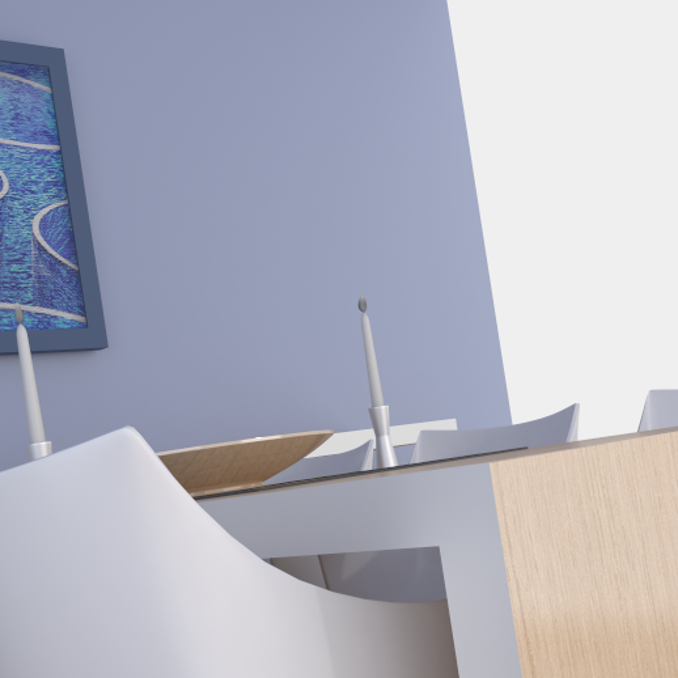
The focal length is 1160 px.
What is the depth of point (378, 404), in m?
2.26
